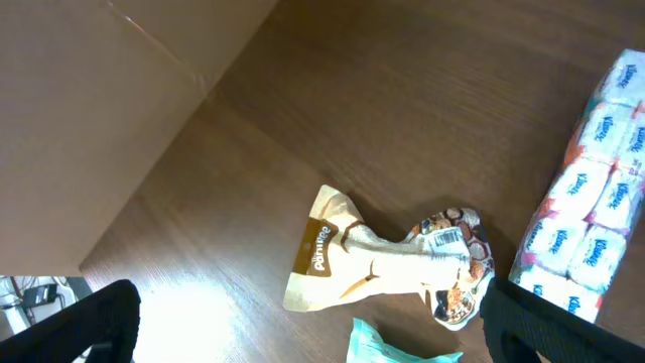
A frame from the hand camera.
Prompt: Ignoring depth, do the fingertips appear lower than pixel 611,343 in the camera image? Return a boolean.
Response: False

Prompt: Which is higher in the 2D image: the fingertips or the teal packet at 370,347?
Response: The fingertips

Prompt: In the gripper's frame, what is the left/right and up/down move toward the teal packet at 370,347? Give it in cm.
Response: Right 4.9 cm and down 22.8 cm

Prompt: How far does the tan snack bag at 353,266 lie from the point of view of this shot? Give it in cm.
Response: 36.0 cm

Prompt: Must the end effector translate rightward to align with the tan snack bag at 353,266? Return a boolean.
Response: True

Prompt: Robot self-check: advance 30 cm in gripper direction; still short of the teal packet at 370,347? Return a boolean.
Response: False

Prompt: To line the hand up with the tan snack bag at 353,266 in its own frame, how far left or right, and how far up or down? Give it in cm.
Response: Right 3.4 cm and down 16.9 cm

